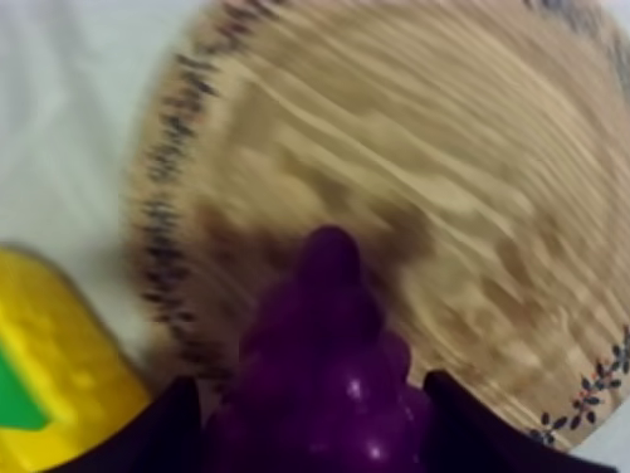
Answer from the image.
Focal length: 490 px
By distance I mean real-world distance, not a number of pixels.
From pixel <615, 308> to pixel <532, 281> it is 6.0 centimetres.
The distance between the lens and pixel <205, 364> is 27.4 centimetres.
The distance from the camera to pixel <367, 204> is 25.8 centimetres.
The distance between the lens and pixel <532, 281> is 25.1 centimetres.
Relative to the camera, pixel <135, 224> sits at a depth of 27.3 centimetres.
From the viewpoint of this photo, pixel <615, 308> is 24.6 centimetres away.
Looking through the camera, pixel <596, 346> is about 24.9 centimetres away.
